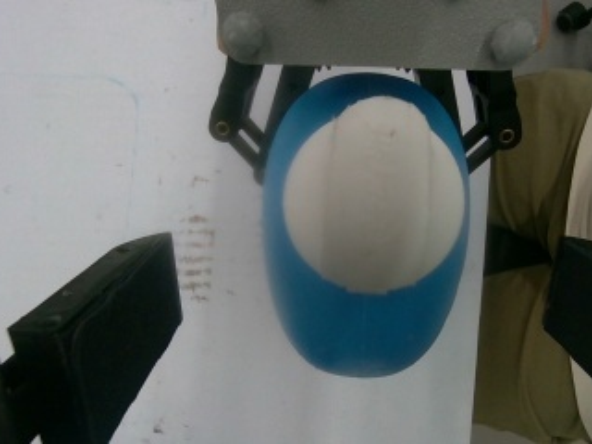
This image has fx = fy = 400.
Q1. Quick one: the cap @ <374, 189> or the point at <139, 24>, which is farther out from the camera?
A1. the point at <139, 24>

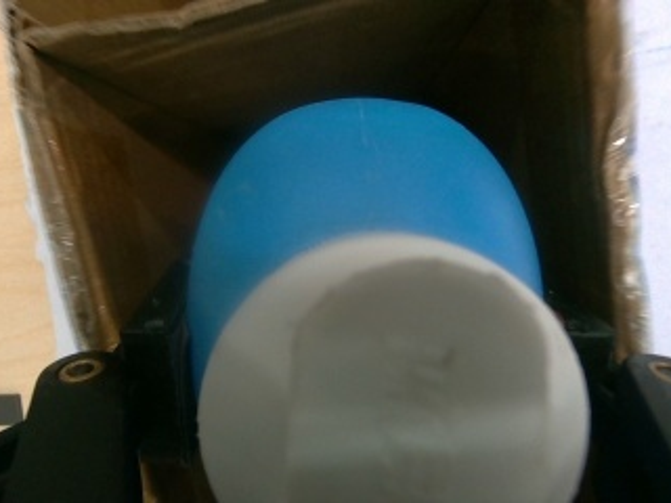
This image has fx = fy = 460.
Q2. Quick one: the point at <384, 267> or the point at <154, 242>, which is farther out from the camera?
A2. the point at <154, 242>

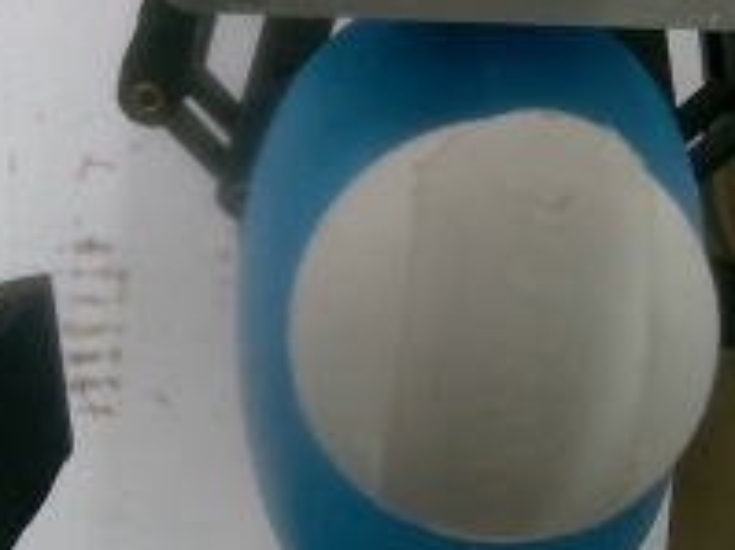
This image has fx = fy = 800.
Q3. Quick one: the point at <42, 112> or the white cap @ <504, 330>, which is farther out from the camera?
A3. the point at <42, 112>

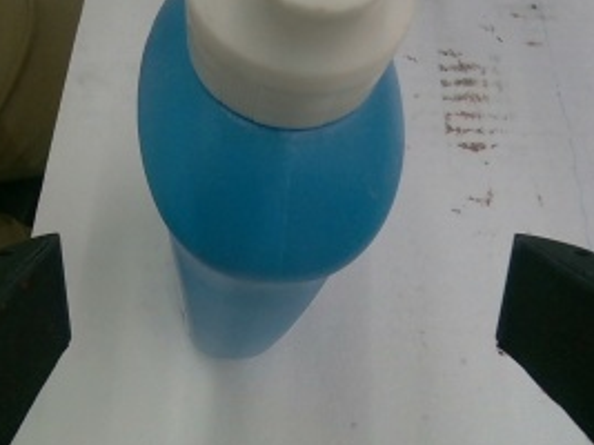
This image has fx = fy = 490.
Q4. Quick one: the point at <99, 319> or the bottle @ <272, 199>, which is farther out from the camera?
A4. the point at <99, 319>

